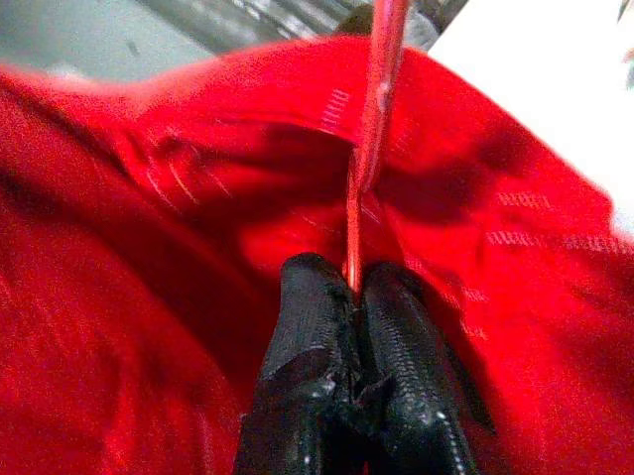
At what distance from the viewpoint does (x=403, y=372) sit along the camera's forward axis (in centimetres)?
6.1

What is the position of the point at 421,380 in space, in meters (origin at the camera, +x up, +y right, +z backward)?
(-0.022, 0.016, -0.060)

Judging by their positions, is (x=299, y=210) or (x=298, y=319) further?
(x=299, y=210)

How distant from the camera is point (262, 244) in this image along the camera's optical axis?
13.0 centimetres

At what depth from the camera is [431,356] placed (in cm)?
6.3

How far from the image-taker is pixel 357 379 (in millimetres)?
62

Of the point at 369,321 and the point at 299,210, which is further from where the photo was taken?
the point at 299,210

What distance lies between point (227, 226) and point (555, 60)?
355 mm

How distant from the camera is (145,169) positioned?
4.80 inches

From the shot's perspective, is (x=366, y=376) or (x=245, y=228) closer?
(x=366, y=376)

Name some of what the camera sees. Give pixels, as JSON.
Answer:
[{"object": "hanger", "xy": [371, 110]}]

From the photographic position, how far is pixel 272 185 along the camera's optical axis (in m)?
0.12

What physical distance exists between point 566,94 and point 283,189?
0.30m

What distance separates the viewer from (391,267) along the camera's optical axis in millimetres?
88

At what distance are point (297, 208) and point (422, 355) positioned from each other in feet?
0.23

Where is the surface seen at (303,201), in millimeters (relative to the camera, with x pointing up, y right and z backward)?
(11, -4, -123)

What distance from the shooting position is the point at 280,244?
0.422 ft

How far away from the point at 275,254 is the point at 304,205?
1.9cm
